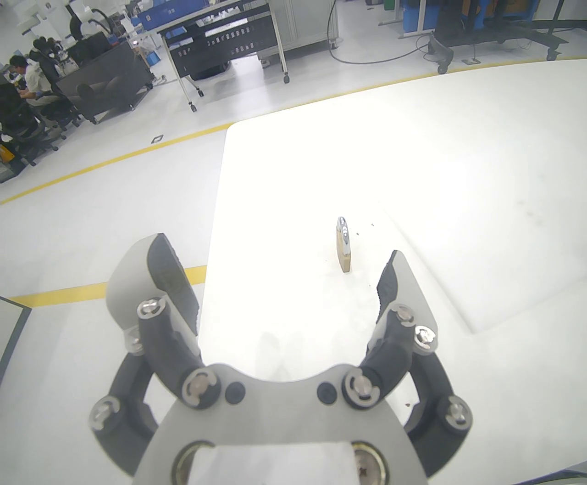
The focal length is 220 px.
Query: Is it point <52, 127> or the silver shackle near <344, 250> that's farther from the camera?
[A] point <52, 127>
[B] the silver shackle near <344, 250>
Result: [A] point <52, 127>
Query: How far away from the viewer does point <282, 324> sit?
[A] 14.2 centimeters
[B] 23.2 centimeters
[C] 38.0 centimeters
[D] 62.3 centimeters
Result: [B] 23.2 centimeters
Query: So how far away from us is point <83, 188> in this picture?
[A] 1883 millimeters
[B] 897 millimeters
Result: [A] 1883 millimeters
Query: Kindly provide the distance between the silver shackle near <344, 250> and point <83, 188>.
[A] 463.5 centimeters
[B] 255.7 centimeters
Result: [B] 255.7 centimeters
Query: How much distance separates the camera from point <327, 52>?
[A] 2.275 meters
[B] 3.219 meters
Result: [A] 2.275 meters
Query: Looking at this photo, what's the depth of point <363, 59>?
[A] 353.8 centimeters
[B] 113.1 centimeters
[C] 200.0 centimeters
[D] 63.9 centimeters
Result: [C] 200.0 centimeters
